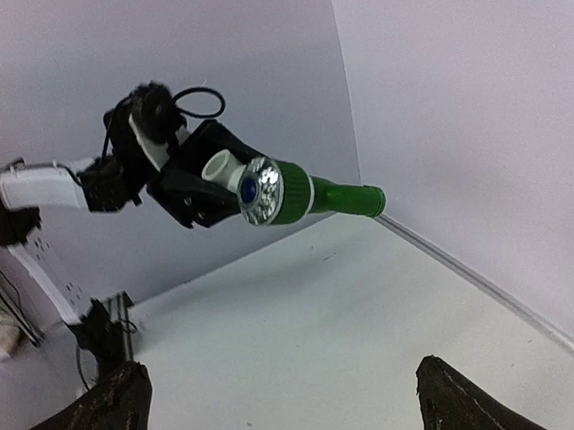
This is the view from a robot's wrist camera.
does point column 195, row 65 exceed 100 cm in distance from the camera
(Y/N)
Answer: N.
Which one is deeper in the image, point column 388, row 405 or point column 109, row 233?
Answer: Point column 109, row 233.
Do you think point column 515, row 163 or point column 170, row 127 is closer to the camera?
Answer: Point column 170, row 127.
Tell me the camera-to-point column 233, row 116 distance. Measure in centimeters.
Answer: Approximately 73.1 cm.
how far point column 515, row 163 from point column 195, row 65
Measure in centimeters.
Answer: Approximately 66.8 cm.
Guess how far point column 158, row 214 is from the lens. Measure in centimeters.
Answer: Approximately 74.3 cm.
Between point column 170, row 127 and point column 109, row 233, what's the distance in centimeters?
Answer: Approximately 55.4 cm.
